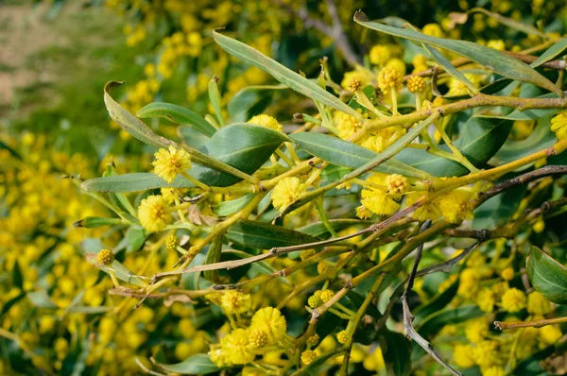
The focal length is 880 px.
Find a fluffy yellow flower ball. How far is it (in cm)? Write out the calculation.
Location: (171, 162)
Edge pixels: (154, 170), (189, 155)
Apparent span = √((189 − 154)² + (170 − 155)²) = 38 px
Physical span ≈ 1.2 cm
Depth = focal length × physical span / apparent span = 880 × 1.2 / 38 = 27.8 cm
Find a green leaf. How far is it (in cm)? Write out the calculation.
Location: (219, 147)
Edge pixels: (87, 191), (287, 138)
Apparent span = √((287 − 87)² + (191 − 138)²) = 207 px
Physical span ≈ 6.7 cm
Depth = focal length × physical span / apparent span = 880 × 6.7 / 207 = 28.5 cm
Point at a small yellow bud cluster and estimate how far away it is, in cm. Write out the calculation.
Location: (154, 213)
Edge pixels: (150, 196), (157, 231)
Apparent span = √((157 − 150)² + (231 − 196)²) = 36 px
Physical span ≈ 1.2 cm
Depth = focal length × physical span / apparent span = 880 × 1.2 / 36 = 29.3 cm
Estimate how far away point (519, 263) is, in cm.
38.3
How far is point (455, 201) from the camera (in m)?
0.283
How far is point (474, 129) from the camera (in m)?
0.304
